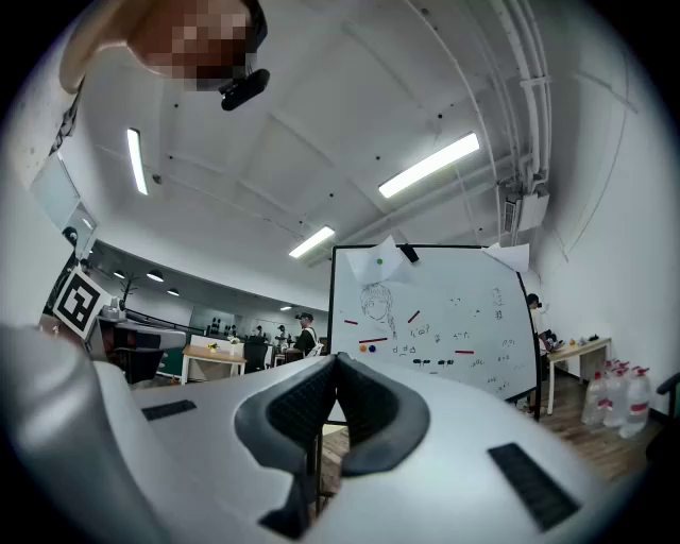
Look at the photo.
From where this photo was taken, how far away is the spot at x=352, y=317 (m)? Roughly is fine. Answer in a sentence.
The estimated depth of the spot at x=352, y=317 from the camera is 0.7 m.
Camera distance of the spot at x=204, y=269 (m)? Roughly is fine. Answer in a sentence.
The distance between the lens and the spot at x=204, y=269 is 3.1 m.
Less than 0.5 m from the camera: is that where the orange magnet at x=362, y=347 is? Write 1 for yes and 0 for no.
0
